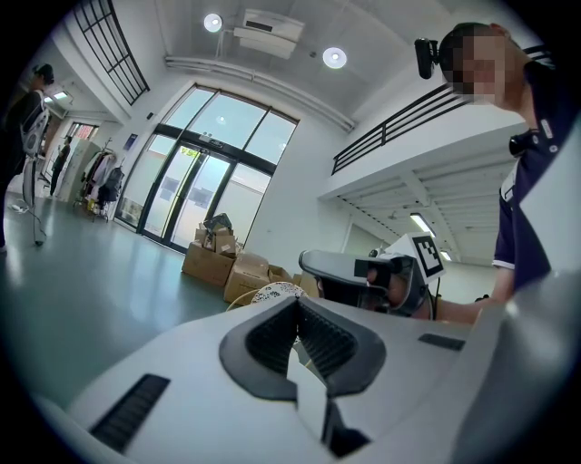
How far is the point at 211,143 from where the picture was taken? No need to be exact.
About 104 in.
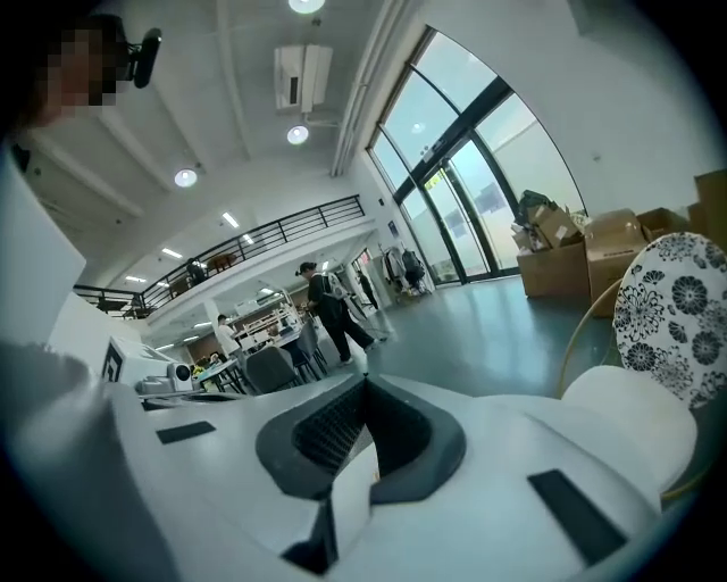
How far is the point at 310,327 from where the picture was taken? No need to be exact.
About 86 in.
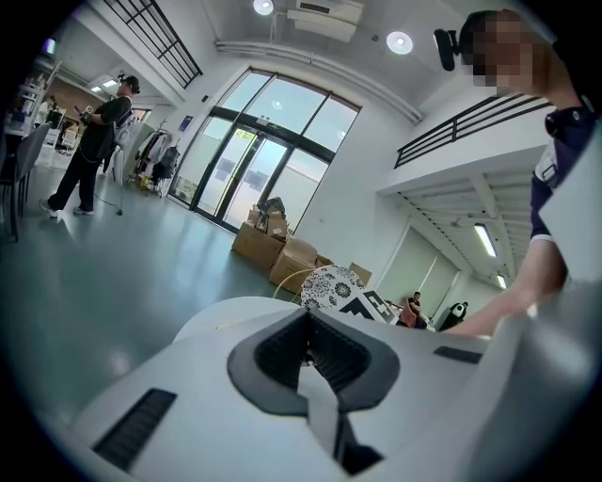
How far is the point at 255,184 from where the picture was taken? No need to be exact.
About 118 in.
